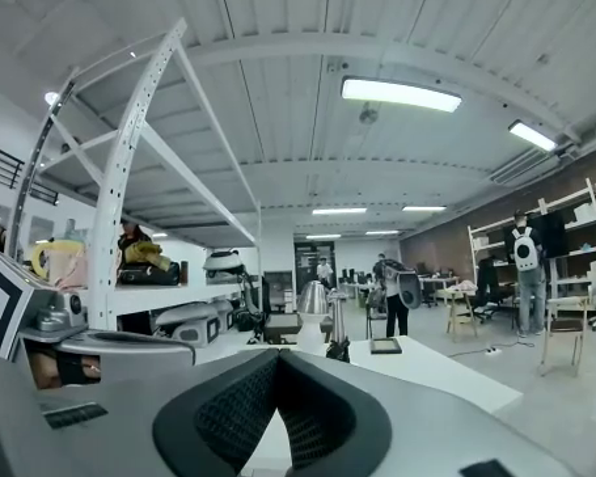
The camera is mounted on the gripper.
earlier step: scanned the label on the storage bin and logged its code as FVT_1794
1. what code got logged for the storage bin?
the code logged for the bin was FVT_1794.
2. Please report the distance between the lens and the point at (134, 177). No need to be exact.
0.6 m
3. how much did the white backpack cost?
can't tell from a photo
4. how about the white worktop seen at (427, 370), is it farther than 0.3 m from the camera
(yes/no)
yes
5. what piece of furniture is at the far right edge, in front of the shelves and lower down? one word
chair
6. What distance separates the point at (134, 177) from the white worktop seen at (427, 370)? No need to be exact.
1.2 m
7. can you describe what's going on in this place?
it's a big indoor workshop or lab with a ribbed white ceiling and bright strip lights. there's a tall metal rack on the left, a white table in the middle, and a few people standing around further back. shelves and wooden-framed chairs are over on the right.
